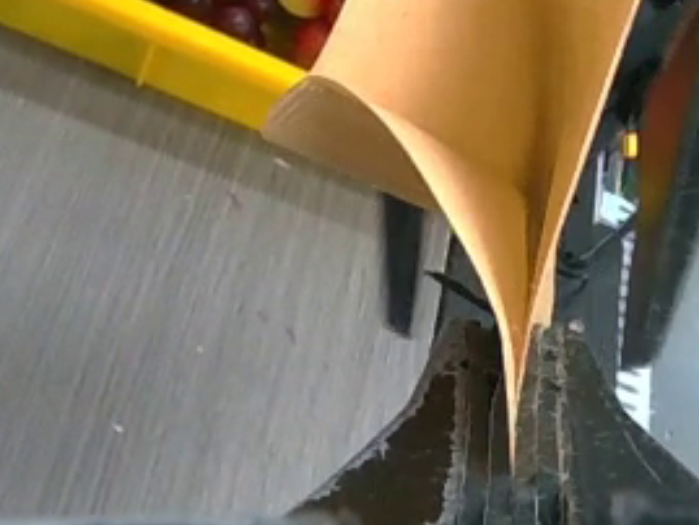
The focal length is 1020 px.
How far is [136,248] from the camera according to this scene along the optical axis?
1.574ft

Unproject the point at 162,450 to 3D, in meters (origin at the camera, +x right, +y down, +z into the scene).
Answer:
(-0.074, 0.077, 0.443)

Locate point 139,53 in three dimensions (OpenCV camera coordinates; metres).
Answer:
(-0.095, -0.097, 0.491)

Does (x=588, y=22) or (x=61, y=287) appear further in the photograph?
(x=61, y=287)

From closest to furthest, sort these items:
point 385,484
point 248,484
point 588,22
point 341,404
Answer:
point 385,484, point 588,22, point 248,484, point 341,404

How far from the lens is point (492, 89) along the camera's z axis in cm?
12.4

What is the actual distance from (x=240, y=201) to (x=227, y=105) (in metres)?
0.048

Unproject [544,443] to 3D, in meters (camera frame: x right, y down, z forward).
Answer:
(0.019, 0.017, 0.096)

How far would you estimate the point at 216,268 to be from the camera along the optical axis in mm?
489

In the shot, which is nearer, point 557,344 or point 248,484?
point 557,344

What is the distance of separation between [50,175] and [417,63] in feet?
1.263

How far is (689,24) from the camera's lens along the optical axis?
0.180 meters

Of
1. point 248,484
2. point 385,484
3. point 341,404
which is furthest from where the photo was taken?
point 341,404

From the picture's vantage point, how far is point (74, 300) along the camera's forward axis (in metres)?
0.459

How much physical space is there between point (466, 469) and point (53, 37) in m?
0.453

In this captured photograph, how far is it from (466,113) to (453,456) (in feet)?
0.154

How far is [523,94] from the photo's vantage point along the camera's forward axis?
0.408 feet

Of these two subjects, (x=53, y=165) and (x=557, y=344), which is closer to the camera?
(x=557, y=344)

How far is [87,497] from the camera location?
16.72 inches

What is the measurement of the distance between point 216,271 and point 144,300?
36 millimetres

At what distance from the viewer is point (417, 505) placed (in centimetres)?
8.2

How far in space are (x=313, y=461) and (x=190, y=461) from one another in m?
0.053

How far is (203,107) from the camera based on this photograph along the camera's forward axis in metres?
0.522
